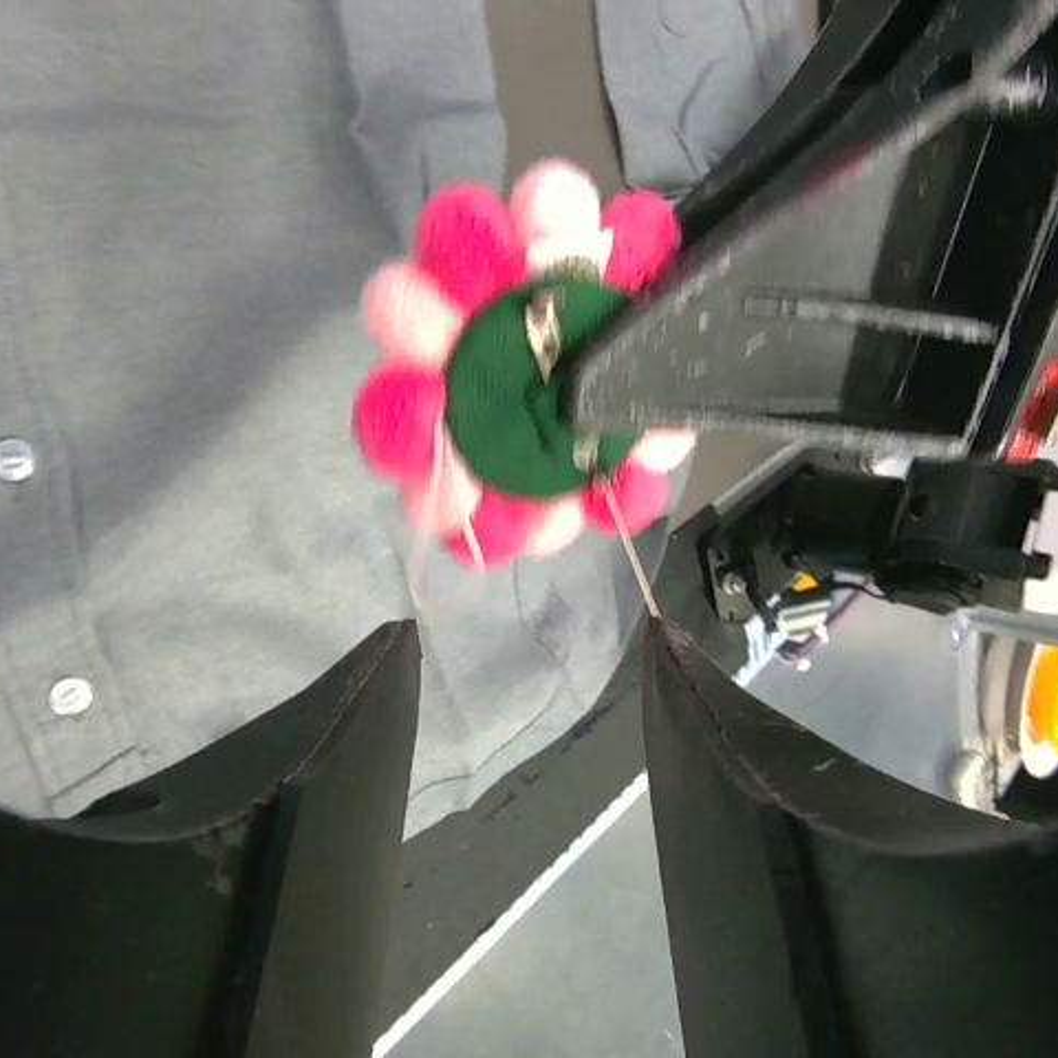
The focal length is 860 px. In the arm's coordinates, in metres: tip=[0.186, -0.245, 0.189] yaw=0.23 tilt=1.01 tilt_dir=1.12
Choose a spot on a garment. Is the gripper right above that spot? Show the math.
Garment: pixel (100, 221)
Spot straight below the gripper: (162, 539)
Offset right in the picture ~ -0.009 m
Offset up in the picture ~ 0.094 m
Picture right, in the arm's axes = (cos(yaw), sin(yaw)) = (cos(0.23), sin(0.23)) = (0.974, 0.228)
Picture up, in the arm's axes = (-sin(yaw), cos(yaw)) = (-0.228, 0.974)
Move = offset right * picture right + offset up * picture up = -0.009 * (0.974, 0.228) + 0.094 * (-0.228, 0.974) = (-0.030, 0.090) m
New position = tip + move = (0.186, -0.245) + (-0.030, 0.090) = (0.156, -0.155) m
Distance to move = sqrt((-0.030)**2 + 0.090**2) = 0.095 m
Lined up (within 0.02 m)? 0.095 >= 0.02, so no
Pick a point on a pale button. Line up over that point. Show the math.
Pale button: pixel (71, 695)
Spot straight below the gripper: (162, 539)
Offset right in the picture ~ -0.025 m
Offset up in the picture ~ -0.046 m
Picture right, in the arm's axes = (cos(yaw), sin(yaw)) = (cos(0.23), sin(0.23)) = (0.974, 0.228)
Picture up, in the arm's axes = (-sin(yaw), cos(yaw)) = (-0.228, 0.974)
Move = offset right * picture right + offset up * picture up = -0.025 * (0.974, 0.228) + (-0.046) * (-0.228, 0.974) = (-0.014, -0.051) m
New position = tip + move = (0.186, -0.245) + (-0.014, -0.051) = (0.172, -0.296) m
Distance to move = sqrt((-0.014)**2 + (-0.051)**2) = 0.053 m
Lined up already (within 0.02 m)? 0.053 >= 0.02, so no
